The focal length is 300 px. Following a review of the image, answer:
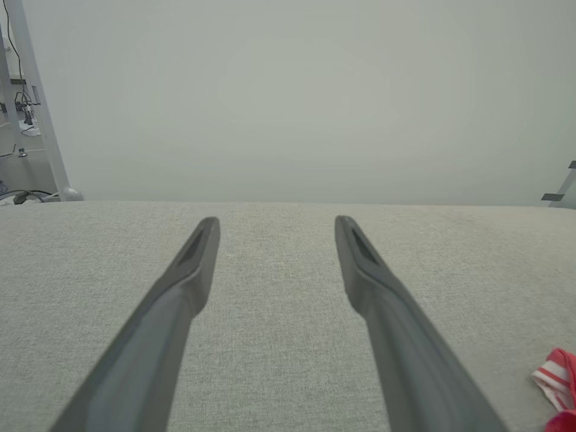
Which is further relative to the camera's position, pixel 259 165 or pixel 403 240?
pixel 259 165

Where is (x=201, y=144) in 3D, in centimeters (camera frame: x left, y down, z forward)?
(17.7, -14.8, 58.3)

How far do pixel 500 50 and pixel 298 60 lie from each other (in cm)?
38.1

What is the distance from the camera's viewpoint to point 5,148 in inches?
49.56

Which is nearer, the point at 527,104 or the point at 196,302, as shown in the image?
the point at 196,302

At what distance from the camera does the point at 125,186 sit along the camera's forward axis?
0.618m

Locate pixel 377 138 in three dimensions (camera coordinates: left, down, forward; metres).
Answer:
(-0.188, -0.164, 0.624)

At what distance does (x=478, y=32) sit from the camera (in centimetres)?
52.7

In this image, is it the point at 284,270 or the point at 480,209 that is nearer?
the point at 284,270

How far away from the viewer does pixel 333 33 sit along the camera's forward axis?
498 millimetres

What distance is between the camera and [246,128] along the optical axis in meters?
0.576

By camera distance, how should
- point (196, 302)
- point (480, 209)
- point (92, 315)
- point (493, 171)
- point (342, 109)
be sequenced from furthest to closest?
point (493, 171)
point (342, 109)
point (480, 209)
point (92, 315)
point (196, 302)

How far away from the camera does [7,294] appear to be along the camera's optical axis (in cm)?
22.8

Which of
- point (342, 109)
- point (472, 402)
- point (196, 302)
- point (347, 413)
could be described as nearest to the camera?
point (472, 402)

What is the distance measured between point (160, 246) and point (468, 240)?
37.4cm

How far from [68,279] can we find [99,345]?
8.5 cm

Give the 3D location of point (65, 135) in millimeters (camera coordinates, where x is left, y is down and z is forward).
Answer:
(447, -162, 538)

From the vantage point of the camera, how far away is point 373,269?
0.083 meters

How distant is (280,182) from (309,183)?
67 millimetres

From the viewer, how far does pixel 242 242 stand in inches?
12.75

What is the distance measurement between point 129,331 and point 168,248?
0.843 feet

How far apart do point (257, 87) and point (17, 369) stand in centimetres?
51.0

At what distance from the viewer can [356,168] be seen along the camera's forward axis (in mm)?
659
